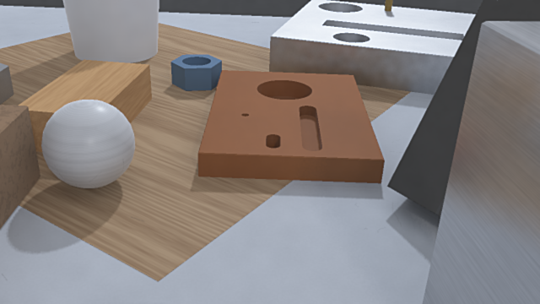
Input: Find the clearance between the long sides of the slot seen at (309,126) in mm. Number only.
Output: 11
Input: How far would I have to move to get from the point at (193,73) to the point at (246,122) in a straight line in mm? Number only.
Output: 92
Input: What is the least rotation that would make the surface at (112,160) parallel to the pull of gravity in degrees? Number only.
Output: 1
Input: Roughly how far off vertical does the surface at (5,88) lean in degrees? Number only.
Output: 0
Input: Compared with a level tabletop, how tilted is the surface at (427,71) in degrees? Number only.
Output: 90
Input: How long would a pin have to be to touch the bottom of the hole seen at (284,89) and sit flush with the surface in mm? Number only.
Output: 12
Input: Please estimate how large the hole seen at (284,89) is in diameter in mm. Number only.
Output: 37
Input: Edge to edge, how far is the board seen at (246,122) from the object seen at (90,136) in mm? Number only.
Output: 31
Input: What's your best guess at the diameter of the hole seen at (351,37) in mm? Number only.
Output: 29
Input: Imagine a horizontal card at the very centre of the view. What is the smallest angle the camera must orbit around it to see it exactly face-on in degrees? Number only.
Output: 63
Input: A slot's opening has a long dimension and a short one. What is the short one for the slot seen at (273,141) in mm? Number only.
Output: 8
